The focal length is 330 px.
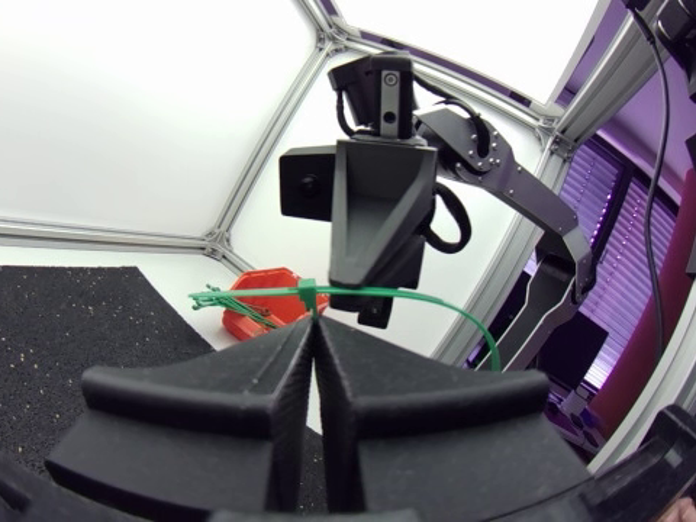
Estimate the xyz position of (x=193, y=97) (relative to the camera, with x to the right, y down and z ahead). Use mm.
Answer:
(-340, -363, 610)

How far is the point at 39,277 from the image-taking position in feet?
1.116

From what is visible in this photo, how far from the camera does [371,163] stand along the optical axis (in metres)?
0.157

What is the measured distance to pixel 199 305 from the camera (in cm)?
46.7

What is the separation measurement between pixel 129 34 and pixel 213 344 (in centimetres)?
59.3

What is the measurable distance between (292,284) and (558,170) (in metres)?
0.720

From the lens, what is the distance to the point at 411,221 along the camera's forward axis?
136 millimetres

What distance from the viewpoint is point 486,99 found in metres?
0.728

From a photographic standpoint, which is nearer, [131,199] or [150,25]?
[150,25]

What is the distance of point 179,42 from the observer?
48.4 cm

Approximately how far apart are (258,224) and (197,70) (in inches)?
18.86

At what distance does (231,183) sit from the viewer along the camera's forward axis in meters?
0.909

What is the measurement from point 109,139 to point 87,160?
60 mm

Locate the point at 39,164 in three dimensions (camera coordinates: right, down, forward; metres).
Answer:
(-0.537, -0.160, 0.368)

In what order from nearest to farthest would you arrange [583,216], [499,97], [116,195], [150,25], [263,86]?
[150,25]
[116,195]
[499,97]
[263,86]
[583,216]

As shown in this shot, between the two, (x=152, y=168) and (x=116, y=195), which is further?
(x=152, y=168)

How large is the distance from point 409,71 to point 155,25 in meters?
0.576

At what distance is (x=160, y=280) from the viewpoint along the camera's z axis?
0.618m

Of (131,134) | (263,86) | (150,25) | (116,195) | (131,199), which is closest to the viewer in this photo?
(150,25)

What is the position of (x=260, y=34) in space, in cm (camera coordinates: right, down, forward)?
(-20.4, -55.6, 64.7)

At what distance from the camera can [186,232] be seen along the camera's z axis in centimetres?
84.7

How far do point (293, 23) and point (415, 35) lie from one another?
1.077 ft

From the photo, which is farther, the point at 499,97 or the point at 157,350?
the point at 499,97
